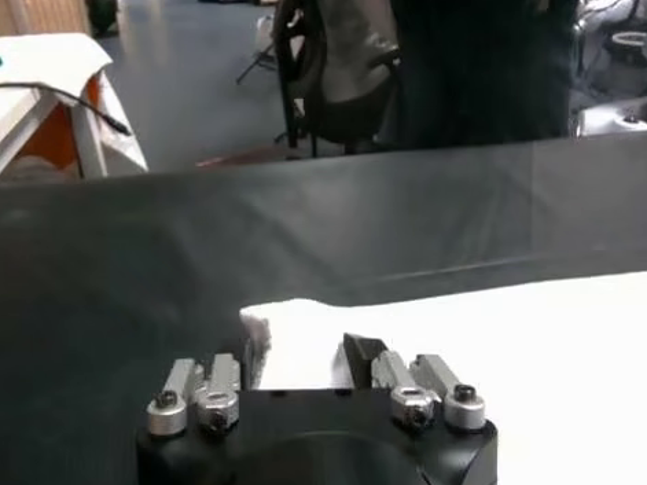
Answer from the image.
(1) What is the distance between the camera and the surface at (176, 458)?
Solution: About 0.14m from the camera.
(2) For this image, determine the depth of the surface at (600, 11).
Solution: It's about 1.69m away.
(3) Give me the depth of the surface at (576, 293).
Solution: It's 0.28m away.
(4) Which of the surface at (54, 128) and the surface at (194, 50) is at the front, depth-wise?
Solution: Going with the surface at (54, 128).
